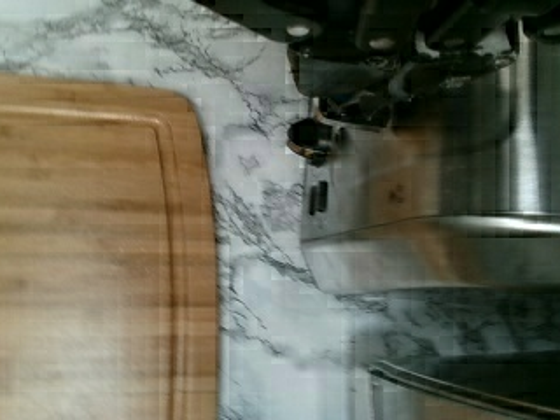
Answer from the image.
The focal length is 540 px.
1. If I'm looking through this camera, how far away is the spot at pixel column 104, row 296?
28.6 cm.
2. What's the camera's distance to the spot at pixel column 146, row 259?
29.4 cm.
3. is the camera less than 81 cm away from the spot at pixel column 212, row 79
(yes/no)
Yes.
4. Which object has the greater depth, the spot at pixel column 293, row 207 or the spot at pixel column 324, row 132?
The spot at pixel column 293, row 207.
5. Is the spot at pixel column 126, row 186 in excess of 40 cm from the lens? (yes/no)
No.
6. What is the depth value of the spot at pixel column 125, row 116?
30.1 cm.
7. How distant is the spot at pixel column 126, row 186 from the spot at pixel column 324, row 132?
11.3 cm.
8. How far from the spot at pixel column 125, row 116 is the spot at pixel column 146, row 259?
8.2 cm.
